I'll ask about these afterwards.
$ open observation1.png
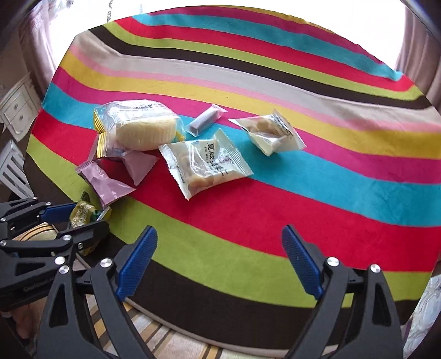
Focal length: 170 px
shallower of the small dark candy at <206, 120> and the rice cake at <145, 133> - The rice cake
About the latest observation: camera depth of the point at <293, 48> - 30.5 centimetres
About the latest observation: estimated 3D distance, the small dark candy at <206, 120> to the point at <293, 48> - 34.8 centimetres
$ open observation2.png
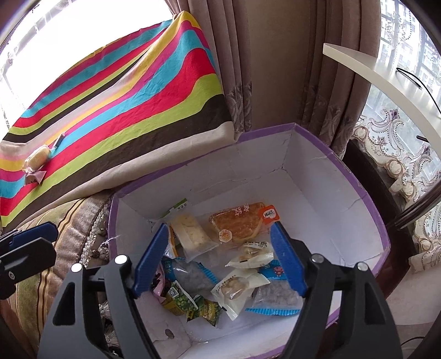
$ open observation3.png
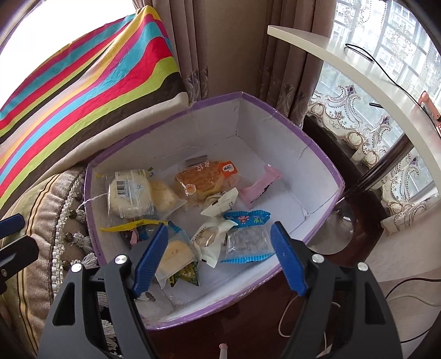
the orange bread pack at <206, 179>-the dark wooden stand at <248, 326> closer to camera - The orange bread pack
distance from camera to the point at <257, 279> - 14.8 centimetres
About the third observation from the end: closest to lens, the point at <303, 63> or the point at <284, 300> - The point at <284, 300>
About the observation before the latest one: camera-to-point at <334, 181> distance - 21.4 centimetres
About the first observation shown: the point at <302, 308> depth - 10.7 centimetres
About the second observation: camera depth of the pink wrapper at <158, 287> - 18.4 centimetres
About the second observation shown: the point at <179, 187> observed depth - 26.6 centimetres
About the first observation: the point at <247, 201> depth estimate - 16.2 centimetres
